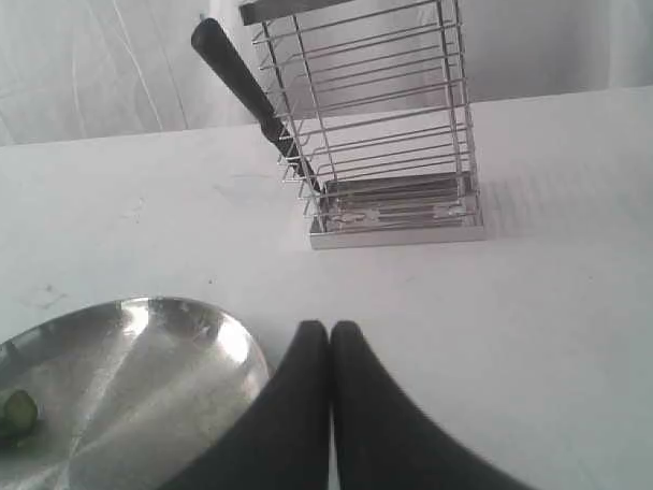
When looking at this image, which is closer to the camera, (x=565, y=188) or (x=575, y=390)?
(x=575, y=390)

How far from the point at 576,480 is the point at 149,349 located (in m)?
0.290

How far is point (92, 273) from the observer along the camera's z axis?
0.523 m

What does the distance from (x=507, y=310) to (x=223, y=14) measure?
63.8 cm

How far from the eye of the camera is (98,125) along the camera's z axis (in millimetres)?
952

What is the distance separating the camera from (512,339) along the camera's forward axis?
0.369m

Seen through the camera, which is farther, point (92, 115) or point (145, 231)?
point (92, 115)

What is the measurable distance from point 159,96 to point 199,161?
24.3 cm

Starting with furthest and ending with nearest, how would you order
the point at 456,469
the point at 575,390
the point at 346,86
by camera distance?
1. the point at 346,86
2. the point at 575,390
3. the point at 456,469

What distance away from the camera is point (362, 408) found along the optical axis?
80mm

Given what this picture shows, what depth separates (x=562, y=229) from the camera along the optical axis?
0.466m

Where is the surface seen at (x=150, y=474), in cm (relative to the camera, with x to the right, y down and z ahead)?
(-10.3, 13.4, 32.0)

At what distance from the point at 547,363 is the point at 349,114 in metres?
0.535

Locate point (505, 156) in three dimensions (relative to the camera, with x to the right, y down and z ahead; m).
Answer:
(0.202, -0.100, 0.599)

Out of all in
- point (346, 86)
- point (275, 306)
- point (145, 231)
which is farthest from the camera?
point (346, 86)

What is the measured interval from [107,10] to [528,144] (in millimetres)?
677

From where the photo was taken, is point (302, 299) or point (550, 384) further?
point (302, 299)

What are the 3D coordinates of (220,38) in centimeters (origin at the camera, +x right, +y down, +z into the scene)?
(-7.0, -13.7, 34.5)

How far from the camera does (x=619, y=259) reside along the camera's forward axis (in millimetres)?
421

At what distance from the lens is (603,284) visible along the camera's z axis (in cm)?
40.1

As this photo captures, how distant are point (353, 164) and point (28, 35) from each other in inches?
25.52

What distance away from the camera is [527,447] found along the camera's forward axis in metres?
0.300

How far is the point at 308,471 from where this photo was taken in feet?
0.212
